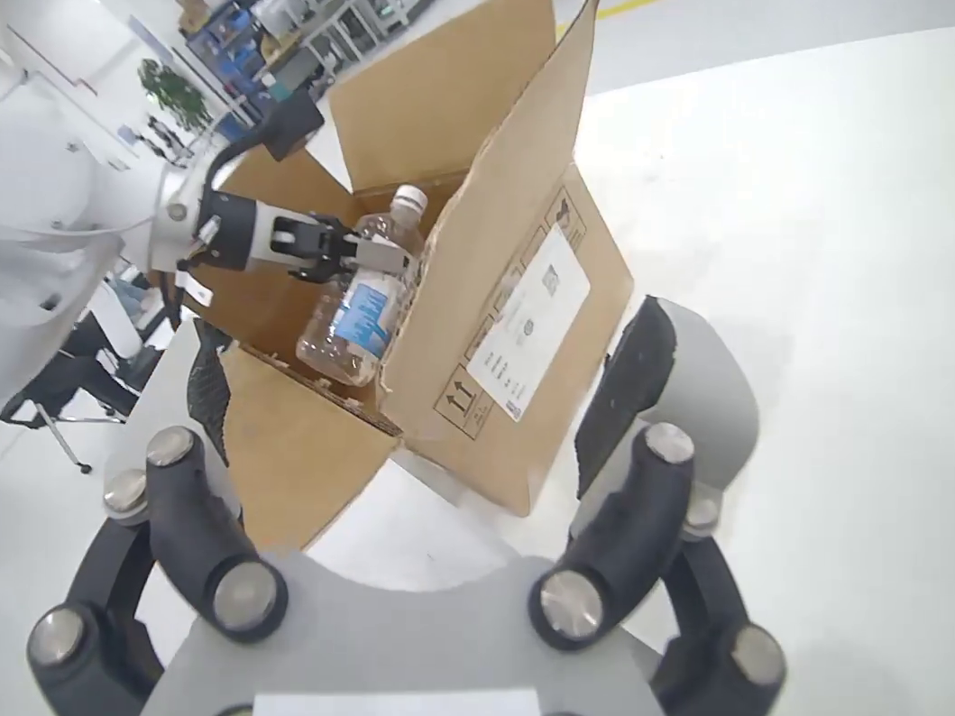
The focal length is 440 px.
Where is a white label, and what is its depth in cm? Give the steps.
Position in the image: (520, 345)
Edge pixels: (492, 396), (572, 249)
Span in the image = sqrt((572 - 492)^2 + (396 - 249)^2) = 167 px
Real span: about 11.8 cm
Depth = focal length * real span / span in the image = 440 * 11.8 / 167 = 31.1 cm
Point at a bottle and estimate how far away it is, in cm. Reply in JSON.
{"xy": [352, 325], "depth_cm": 34.0}
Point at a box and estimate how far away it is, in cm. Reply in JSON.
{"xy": [468, 114], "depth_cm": 37.6}
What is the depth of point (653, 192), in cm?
44.9
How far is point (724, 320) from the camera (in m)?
0.33
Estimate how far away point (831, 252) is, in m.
0.30
